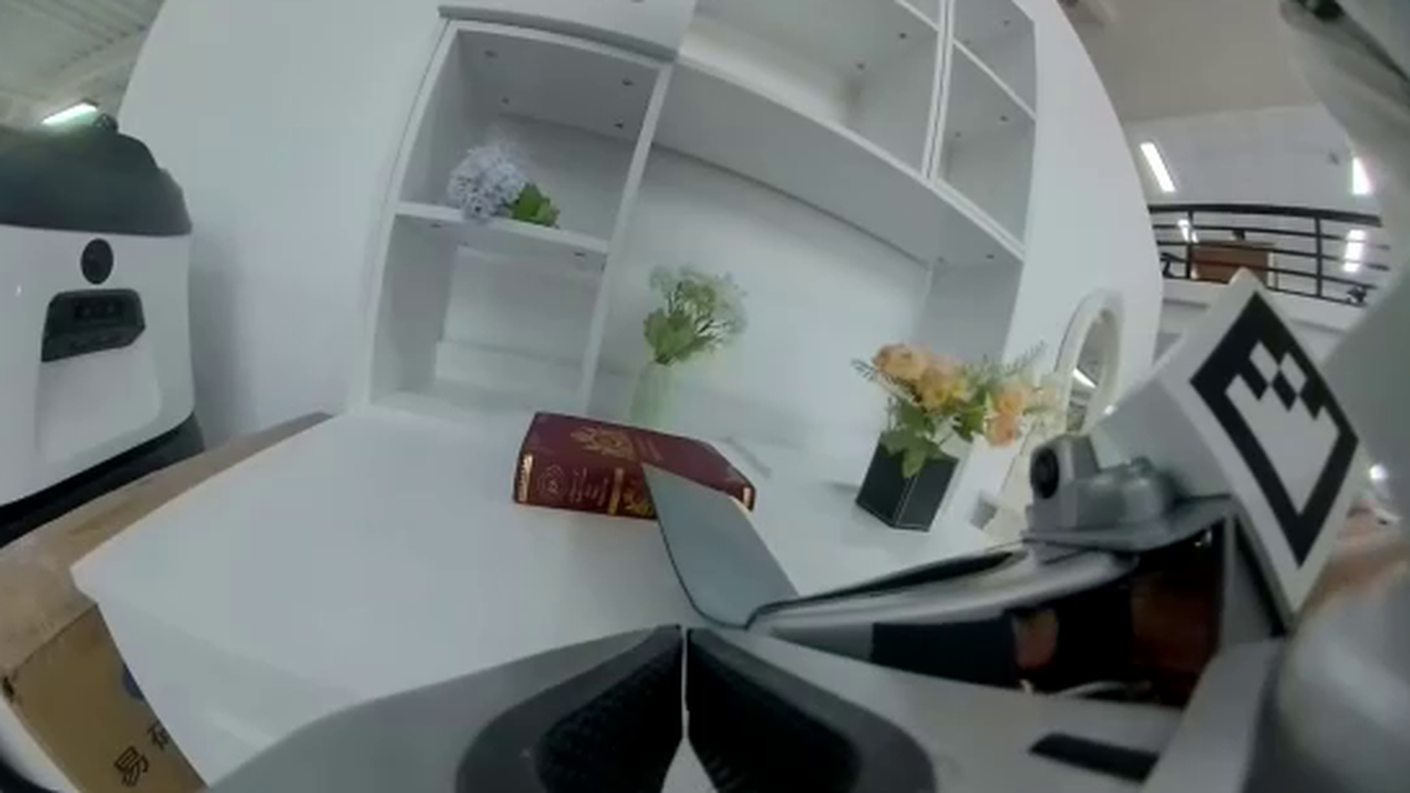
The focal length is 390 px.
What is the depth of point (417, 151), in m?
0.342
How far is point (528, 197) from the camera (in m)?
0.409
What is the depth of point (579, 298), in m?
0.649
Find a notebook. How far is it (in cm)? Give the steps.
Pixel: (626, 466)
Edges: (516, 457), (752, 486)
Size in the image = sqrt((752 - 516)^2 + (486 - 457)^2) = 238 px
Physical size: about 22.0 cm
Distance = focal length * physical size / size in the image = 390 * 22.0 / 238 = 36.1 cm
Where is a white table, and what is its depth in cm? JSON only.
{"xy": [349, 548], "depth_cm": 19.9}
